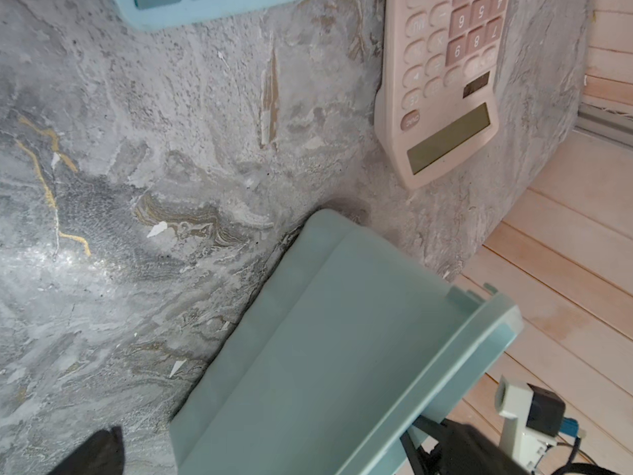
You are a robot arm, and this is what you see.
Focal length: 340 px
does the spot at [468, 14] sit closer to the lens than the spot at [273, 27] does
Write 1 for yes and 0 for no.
0
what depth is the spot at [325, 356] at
It's about 8.9 in away.
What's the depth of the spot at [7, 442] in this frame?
The depth is 7.6 in.
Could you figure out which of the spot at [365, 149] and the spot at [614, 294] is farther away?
The spot at [614, 294] lies farther out.
